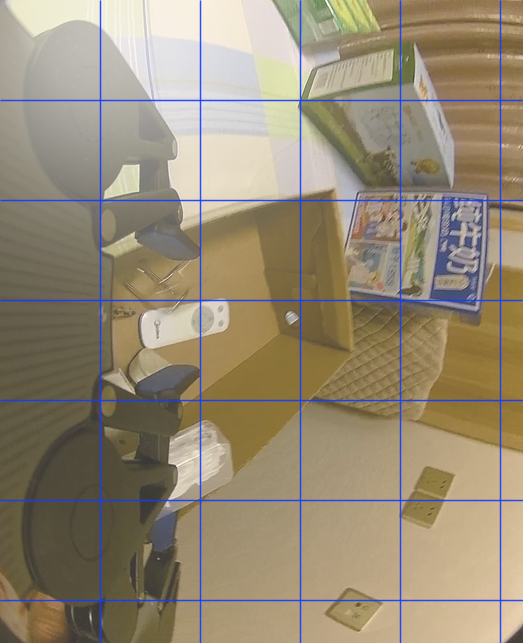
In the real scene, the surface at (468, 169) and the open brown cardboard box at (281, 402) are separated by 52.9 inches, point to point.
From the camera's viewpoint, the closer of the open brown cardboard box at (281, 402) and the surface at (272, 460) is the open brown cardboard box at (281, 402).
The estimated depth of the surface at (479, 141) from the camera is 34.0 inches.
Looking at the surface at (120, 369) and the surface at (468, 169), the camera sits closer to the surface at (120, 369).
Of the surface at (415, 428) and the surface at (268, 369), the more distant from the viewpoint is the surface at (415, 428).
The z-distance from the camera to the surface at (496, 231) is 26.0 inches.
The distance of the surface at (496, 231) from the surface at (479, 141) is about 22.4 inches.
